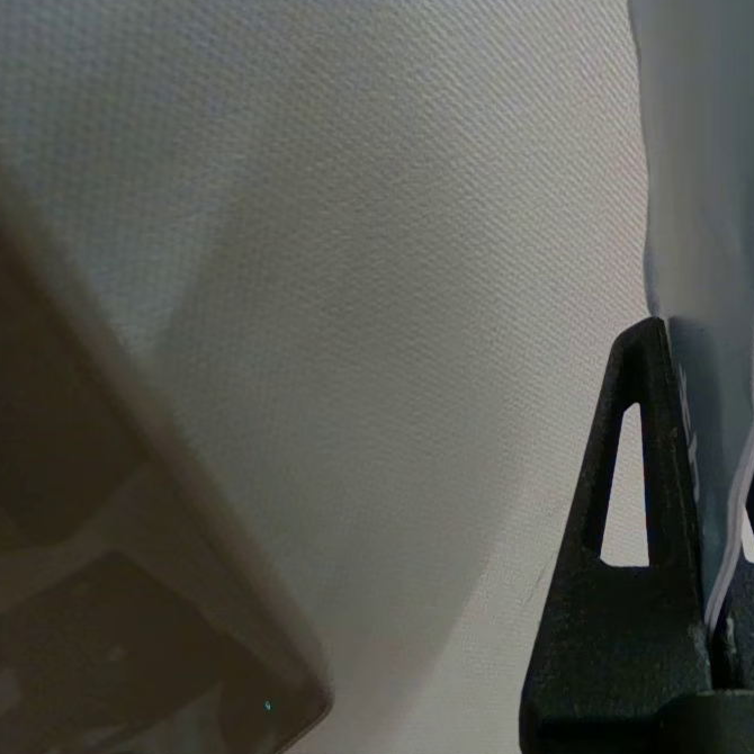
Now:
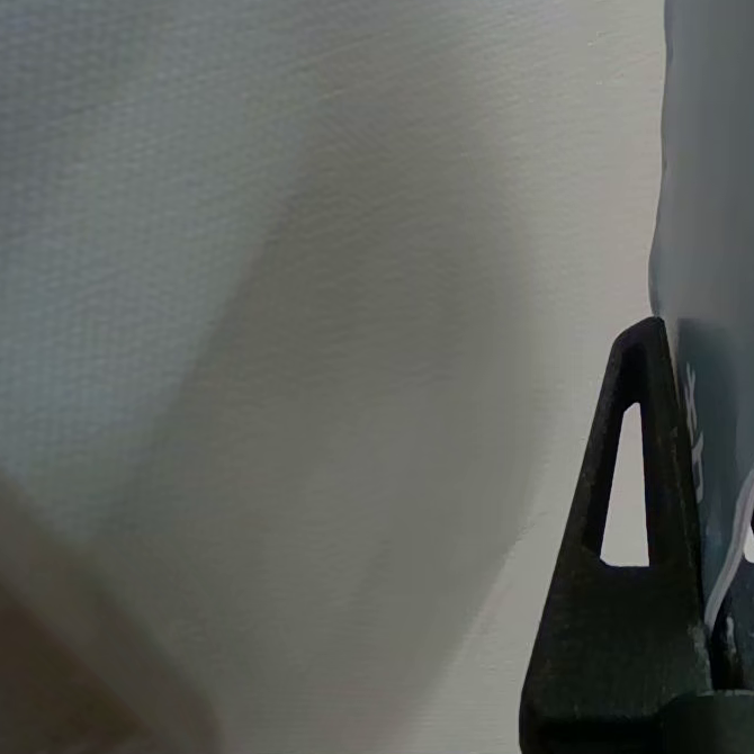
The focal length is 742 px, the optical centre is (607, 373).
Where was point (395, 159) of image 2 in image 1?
[446, 168]
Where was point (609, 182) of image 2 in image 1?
[636, 187]
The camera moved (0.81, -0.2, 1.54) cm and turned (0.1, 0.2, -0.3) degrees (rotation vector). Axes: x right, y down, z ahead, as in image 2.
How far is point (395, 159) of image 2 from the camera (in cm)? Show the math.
In image 1: (446, 168)
Lens distortion: small
Corrected for the turn = (446, 168) rotated by (-0.1, -0.2, 0.3) degrees = (444, 168)
Parallax in x = 444 - 395 = 49 px
Pixels from centre = 444 - 607 = -163 px
Depth = (focal length * move right - pixels from centre * move ahead) / parallax = (742 * 0.81 - (-163) * 1.54) / 49 = (601.02 - (-251.02)) / 49 = 852.04 / 49 = 17.4 cm
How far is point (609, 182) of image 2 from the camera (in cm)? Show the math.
In image 1: (636, 187)
Lens distortion: small
Corrected for the turn = (636, 187) rotated by (-0.1, -0.2, 0.3) degrees = (634, 189)
Parallax in x = 634 - 609 = 25 px
Pixels from centre = 634 - 607 = 27 px
Depth = (focal length * move right - pixels from centre * move ahead) / parallax = (742 * 0.81 - 27 * 1.54) / 25 = (601.02 - 41.58) / 25 = 559.44 / 25 = 22.4 cm
